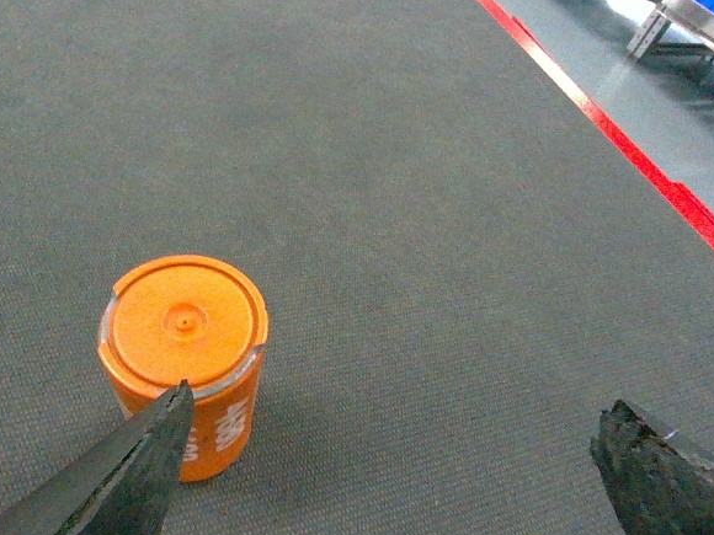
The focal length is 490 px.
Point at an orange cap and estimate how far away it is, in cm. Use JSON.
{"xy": [185, 316], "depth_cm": 12.8}
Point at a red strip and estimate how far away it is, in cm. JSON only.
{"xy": [688, 206], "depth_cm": 35.7}
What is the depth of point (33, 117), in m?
0.271
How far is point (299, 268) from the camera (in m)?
0.239
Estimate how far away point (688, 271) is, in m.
0.300
